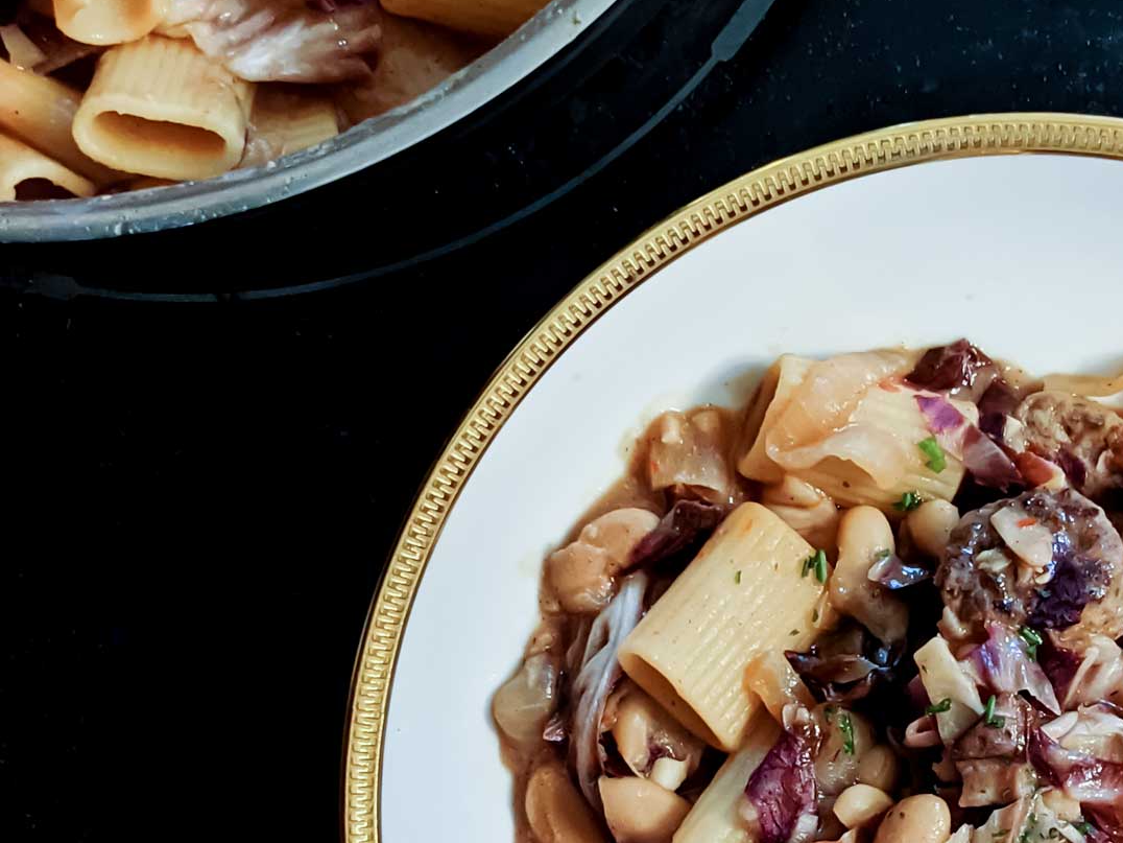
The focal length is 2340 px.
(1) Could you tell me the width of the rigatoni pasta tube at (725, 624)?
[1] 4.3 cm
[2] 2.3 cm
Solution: 2
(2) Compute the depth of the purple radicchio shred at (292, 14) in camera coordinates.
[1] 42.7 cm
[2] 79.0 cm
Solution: 1
